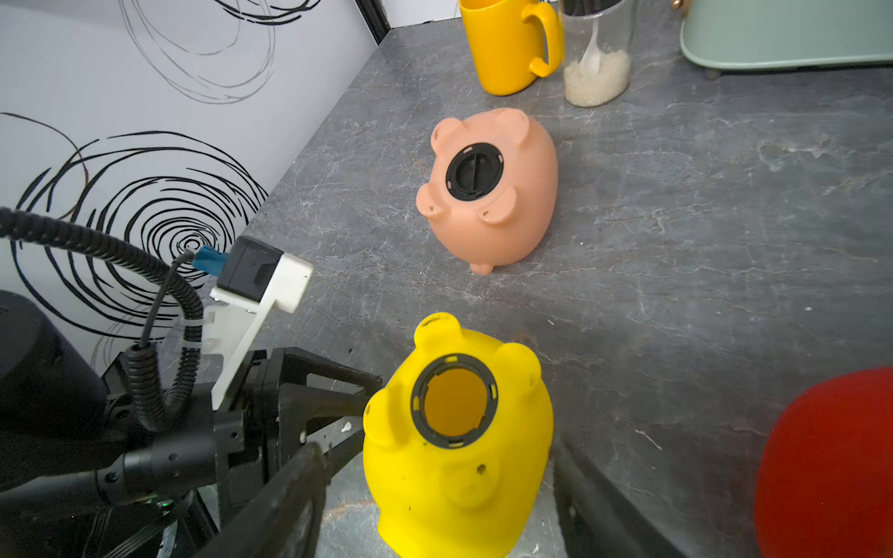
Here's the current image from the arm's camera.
Q: How far is it from the fingertips to the pale pink piggy bank in centimeters? Digits only.
A: 15.7
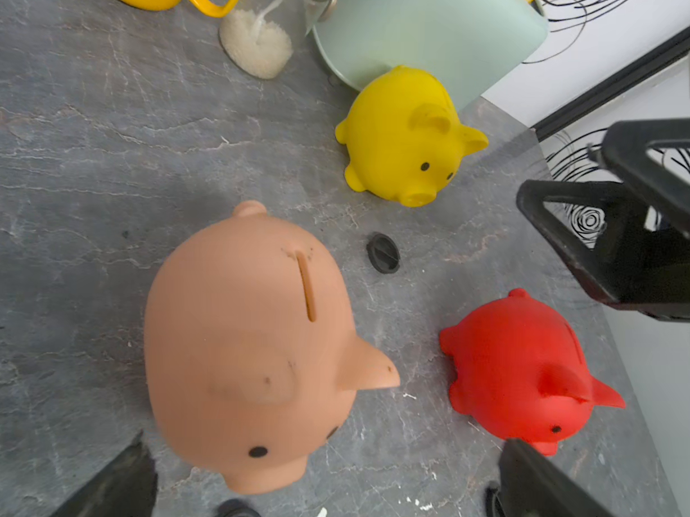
Q: How far is it from the fingertips to the pale pink piggy bank at column 258, row 359 in centimeters? Digits only.
A: 5.1
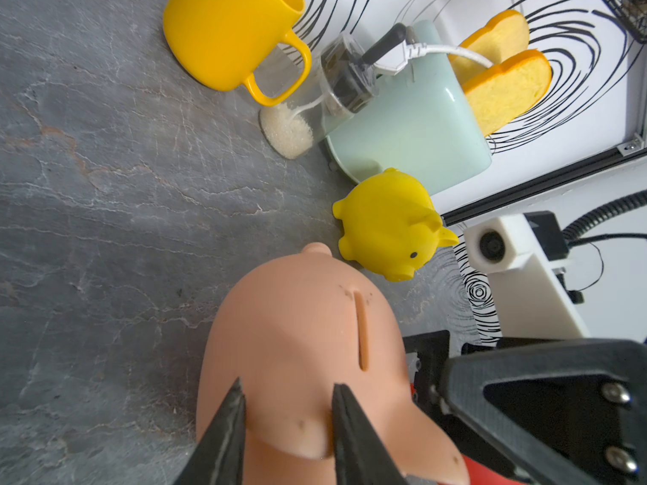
Q: How far is it from the fingertips to the yellow piggy bank at column 393, row 237 in centimeters? Digits only.
A: 23.2
